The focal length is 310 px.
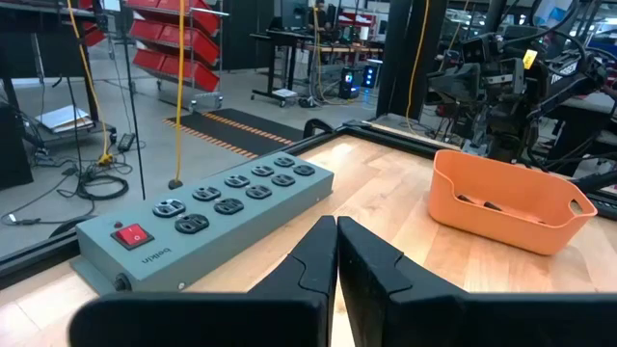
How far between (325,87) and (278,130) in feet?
6.431

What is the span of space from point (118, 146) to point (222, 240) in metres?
2.669

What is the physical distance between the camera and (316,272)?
0.217ft

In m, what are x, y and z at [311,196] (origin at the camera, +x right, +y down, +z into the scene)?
(0.001, 0.028, 0.454)

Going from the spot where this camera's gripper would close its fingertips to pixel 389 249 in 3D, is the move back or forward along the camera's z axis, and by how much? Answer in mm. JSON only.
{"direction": "back", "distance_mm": 31}

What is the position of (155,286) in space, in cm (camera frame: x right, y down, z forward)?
(-13.2, 9.3, 26.3)

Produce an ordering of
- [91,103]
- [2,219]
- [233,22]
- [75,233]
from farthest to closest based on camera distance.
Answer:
[233,22], [91,103], [2,219], [75,233]

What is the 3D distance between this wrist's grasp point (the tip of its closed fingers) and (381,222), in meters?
0.355

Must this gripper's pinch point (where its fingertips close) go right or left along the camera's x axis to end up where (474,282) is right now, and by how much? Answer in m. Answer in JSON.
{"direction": "right", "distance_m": 0.178}

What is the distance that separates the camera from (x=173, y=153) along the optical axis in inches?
101.96

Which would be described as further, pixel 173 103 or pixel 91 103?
pixel 173 103

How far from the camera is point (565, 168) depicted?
35.57 inches

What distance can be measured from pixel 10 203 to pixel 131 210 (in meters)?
2.035

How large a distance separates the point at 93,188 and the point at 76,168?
13.23 inches

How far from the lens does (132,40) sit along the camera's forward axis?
3946mm

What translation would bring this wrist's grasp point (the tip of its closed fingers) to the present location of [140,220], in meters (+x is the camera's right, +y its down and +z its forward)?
(-0.184, 0.025, 0.208)

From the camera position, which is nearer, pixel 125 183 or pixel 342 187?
pixel 342 187

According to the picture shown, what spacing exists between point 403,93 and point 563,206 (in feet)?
11.674

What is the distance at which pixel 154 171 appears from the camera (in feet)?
7.513

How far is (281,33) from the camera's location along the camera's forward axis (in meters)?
4.058

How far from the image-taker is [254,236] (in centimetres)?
36.7

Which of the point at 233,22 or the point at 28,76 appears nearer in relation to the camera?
the point at 28,76

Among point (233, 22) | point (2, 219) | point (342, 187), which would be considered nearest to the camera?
point (342, 187)

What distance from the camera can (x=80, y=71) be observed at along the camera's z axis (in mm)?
3063

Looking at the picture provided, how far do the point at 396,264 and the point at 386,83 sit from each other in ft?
13.416

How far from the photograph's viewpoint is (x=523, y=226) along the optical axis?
40.5cm

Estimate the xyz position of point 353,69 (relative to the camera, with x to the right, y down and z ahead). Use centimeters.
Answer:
(69.1, -174.8, 509.1)
